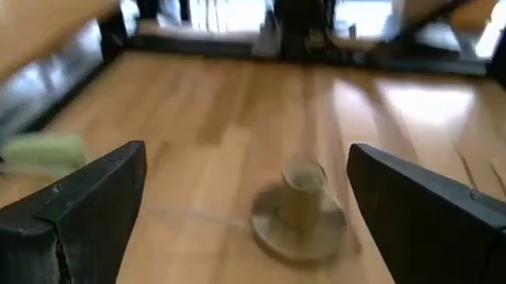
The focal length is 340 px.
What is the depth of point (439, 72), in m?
0.639
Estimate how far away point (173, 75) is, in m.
0.678
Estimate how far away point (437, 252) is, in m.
0.068
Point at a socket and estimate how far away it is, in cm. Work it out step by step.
Position in the image: (298, 212)
Edges: (280, 182), (316, 260)
Apparent size = √((316 − 280)² + (260 − 182)²) = 86 px
Actual size ≈ 8.2 cm
Depth = focal length × actual size / apparent size = 340 × 8.2 / 86 = 32.4 cm
